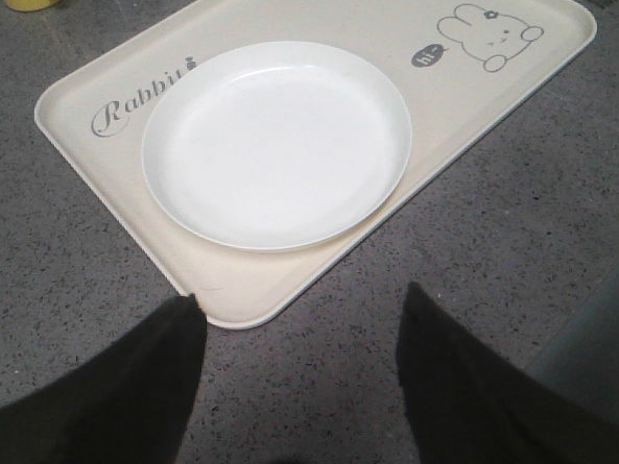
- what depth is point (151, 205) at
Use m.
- 0.346 meters
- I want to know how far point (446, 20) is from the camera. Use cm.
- 42.1 centimeters
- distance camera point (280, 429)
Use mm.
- 271 millimeters
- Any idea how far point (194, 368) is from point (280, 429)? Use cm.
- 17.2 centimeters
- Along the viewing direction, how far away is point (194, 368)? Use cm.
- 11.5 centimeters
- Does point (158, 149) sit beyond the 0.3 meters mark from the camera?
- Yes
